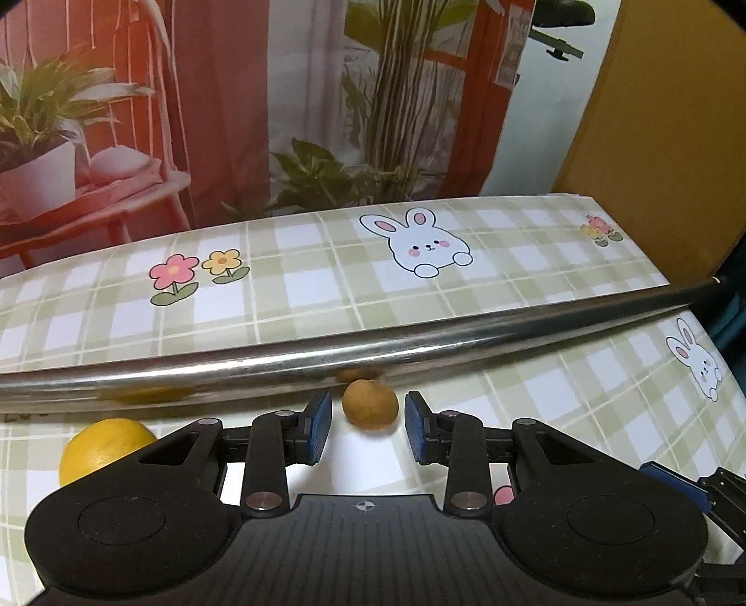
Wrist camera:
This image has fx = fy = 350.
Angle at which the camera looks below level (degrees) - 46 deg
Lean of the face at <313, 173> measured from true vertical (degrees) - 3 deg
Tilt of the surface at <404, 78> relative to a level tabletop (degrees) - 88 deg
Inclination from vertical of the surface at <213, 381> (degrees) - 53 deg
